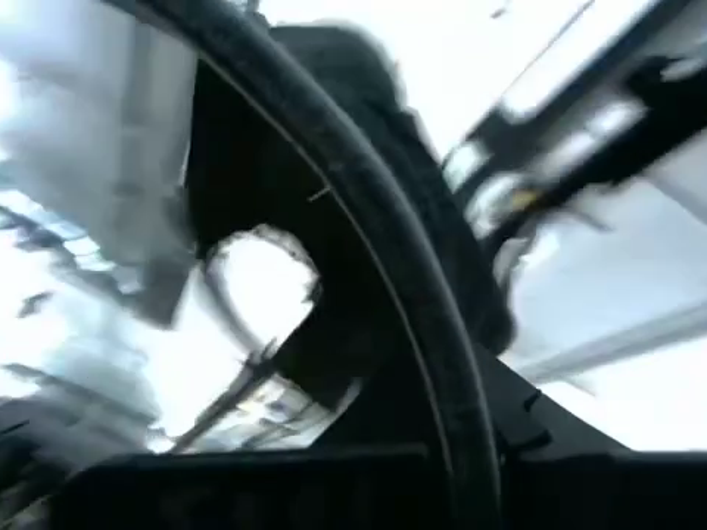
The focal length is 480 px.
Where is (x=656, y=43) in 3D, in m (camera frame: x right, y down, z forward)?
(0.733, -0.538, 1.085)

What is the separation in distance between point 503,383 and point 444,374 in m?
0.02

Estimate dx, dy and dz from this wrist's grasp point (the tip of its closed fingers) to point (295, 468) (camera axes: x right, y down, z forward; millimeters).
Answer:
(-25, -5, -73)

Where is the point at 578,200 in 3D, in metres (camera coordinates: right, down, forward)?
(0.364, -0.104, 0.741)

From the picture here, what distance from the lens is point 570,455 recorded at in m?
0.06

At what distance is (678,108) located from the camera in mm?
566

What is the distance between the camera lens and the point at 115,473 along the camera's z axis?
3.6 centimetres

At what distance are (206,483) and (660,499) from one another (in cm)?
3.5

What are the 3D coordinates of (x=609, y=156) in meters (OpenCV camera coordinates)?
(0.372, -0.158, 0.661)

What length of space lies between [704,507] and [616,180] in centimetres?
74.2

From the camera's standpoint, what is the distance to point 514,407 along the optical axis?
0.07m

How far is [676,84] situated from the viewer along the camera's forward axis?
55.8cm

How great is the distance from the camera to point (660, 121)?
0.59m

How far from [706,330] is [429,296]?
320.3cm

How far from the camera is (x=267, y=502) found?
0.04 m

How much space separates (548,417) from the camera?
0.07 metres

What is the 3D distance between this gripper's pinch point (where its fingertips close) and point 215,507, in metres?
0.08

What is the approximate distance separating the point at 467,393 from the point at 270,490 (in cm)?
3.8

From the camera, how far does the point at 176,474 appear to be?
0.04 m
